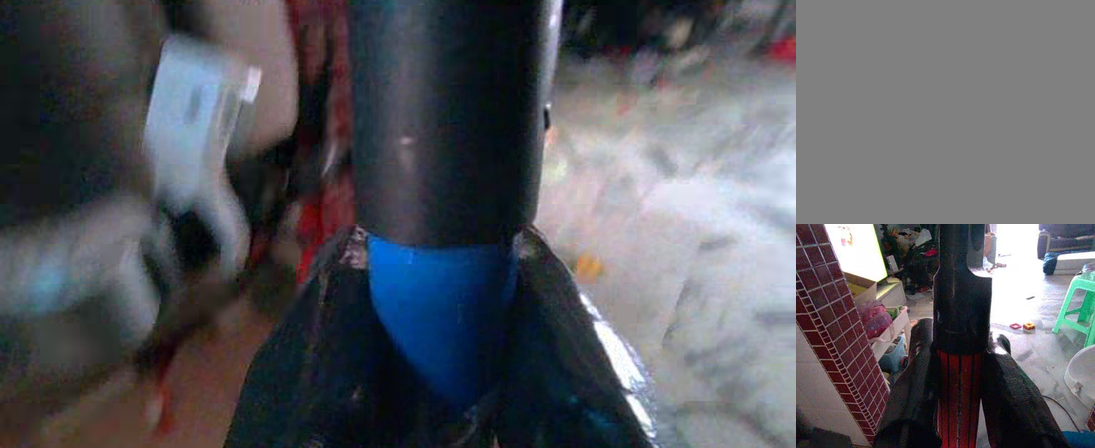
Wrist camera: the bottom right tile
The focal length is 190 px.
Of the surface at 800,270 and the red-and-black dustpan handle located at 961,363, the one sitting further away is the surface at 800,270.
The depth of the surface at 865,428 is 27.4 inches.
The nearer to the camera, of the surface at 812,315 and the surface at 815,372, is the surface at 812,315.
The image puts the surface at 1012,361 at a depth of 2.8 inches.
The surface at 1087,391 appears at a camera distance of 31.8 inches.
